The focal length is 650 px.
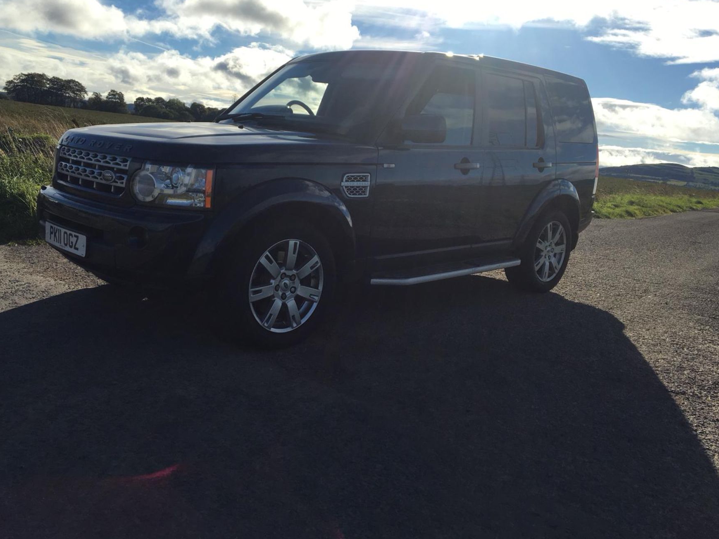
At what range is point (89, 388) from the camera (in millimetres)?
3291

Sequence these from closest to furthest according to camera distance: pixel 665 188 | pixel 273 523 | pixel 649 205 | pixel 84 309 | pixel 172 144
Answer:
pixel 273 523 < pixel 172 144 < pixel 84 309 < pixel 649 205 < pixel 665 188

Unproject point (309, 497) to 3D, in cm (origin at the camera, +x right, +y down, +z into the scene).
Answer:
(-19, 89, 253)

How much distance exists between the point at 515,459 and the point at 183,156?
2336 mm

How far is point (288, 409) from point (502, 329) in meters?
2.39

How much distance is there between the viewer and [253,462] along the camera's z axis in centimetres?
274

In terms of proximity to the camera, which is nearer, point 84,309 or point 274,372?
point 274,372

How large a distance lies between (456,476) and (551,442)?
703mm

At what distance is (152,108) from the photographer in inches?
296

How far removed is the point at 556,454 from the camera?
314cm

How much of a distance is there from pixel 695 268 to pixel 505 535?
8249 mm

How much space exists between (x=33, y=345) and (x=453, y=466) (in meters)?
2.55

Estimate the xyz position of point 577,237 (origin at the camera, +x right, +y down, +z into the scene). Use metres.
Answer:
(2.27, -0.33, 6.74)

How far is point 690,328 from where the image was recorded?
5815 millimetres

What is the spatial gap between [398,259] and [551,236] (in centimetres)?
230

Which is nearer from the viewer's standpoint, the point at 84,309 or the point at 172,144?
the point at 172,144

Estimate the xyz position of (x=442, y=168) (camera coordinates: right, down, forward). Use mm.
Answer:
(622, -754, 4824)

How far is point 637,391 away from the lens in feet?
13.5

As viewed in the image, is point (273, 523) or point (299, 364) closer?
point (273, 523)

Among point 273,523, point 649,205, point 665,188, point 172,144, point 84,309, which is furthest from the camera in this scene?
point 665,188

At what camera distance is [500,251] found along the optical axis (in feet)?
18.7

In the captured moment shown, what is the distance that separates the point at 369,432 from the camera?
10.3 ft

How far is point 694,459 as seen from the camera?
3.26 m
